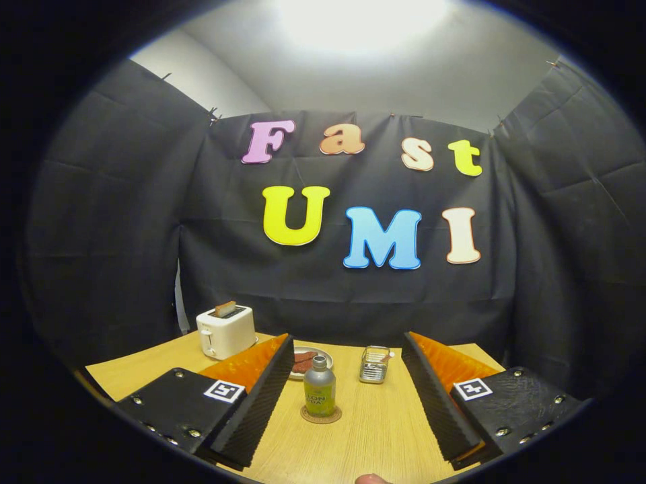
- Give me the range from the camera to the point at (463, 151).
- 0.862 metres, roughly.
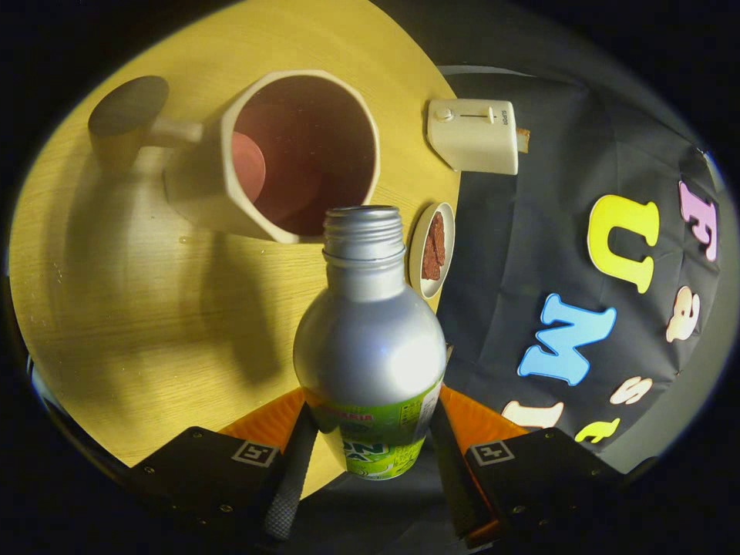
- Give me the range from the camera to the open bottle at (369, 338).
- 0.080 metres, roughly.
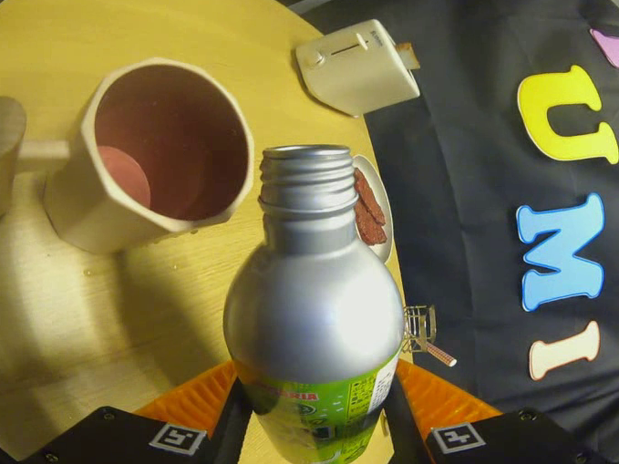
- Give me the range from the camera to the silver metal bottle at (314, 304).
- 0.080 metres, roughly.
